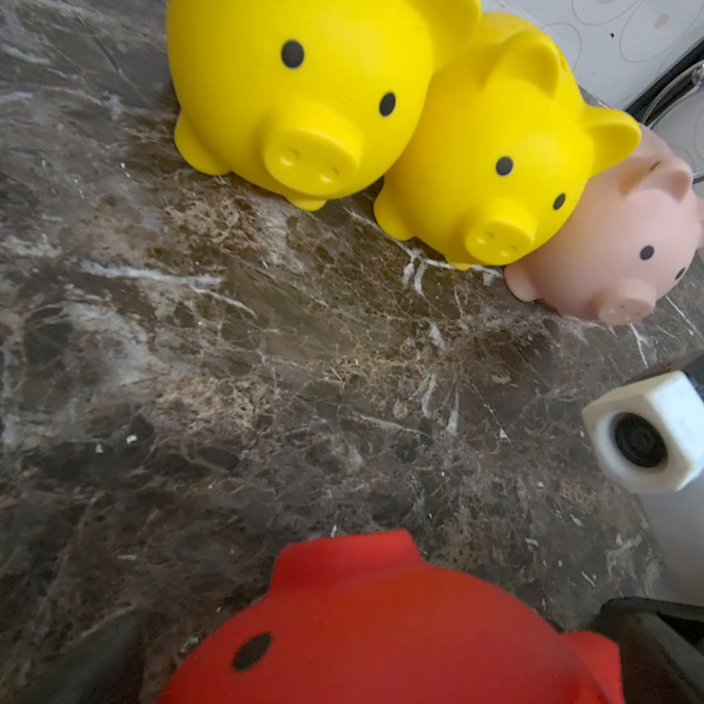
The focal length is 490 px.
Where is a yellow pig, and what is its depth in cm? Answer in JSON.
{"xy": [313, 34], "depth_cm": 15.5}
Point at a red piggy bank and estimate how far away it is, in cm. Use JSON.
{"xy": [386, 685], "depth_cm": 7.8}
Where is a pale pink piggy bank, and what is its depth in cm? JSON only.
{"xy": [615, 258], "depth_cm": 26.6}
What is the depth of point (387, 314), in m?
0.24
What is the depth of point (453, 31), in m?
0.17
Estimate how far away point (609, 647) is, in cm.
10.7
